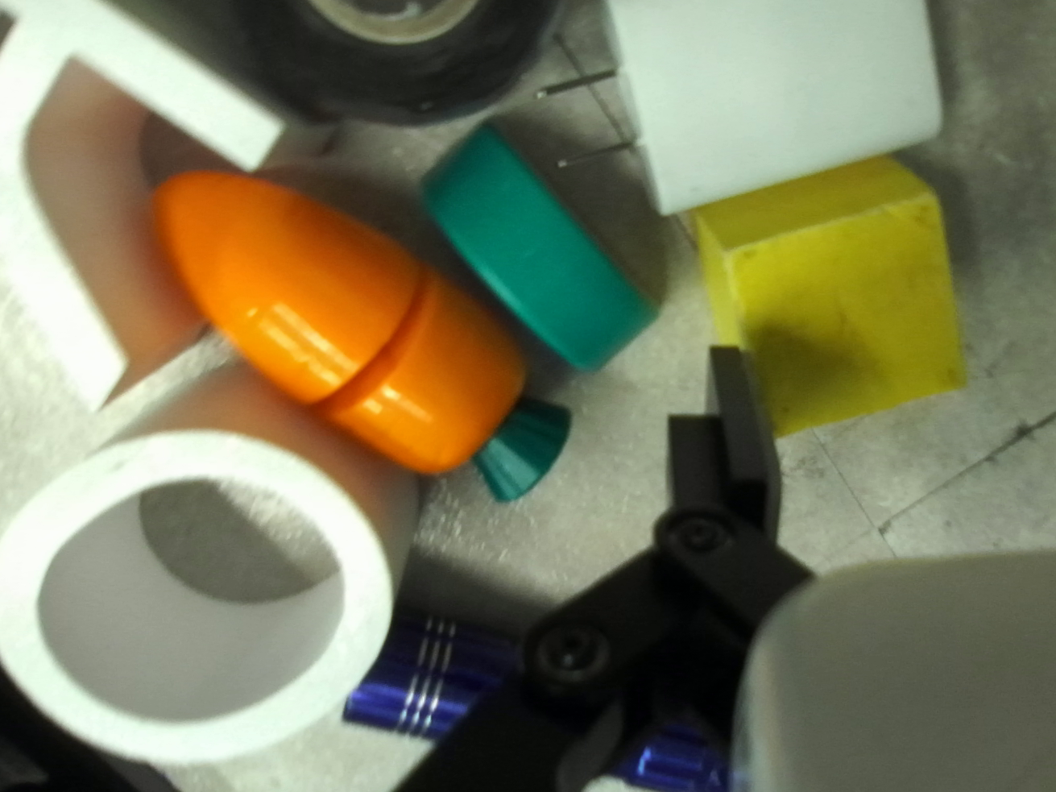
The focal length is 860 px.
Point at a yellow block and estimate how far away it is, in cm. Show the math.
Pixel: (821, 246)
Edges: (805, 178), (865, 413)
Apparent size = √((865 - 805)² + (413 - 178)²) = 243 px
Actual size ≈ 4.6 cm
Depth = focal length · actual size / apparent size = 860 · 4.6 / 243 = 16.3 cm
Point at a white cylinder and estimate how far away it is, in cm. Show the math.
Pixel: (772, 35)
Edges: (627, 104), (927, 19)
Apparent size = √((927 - 627)² + (104 - 19)²) = 312 px
Actual size ≈ 5.3 cm
Depth = focal length · actual size / apparent size = 860 · 5.3 / 312 = 14.6 cm
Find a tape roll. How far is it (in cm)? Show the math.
Pixel: (407, 68)
Edges: (243, 22), (551, 22)
Apparent size = 551 - 243 = 308 px
Actual size ≈ 4.7 cm
Depth = focal length · actual size / apparent size = 860 · 4.7 / 308 = 13.1 cm
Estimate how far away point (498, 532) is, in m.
0.192
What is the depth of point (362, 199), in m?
0.170
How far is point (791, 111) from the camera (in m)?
0.150
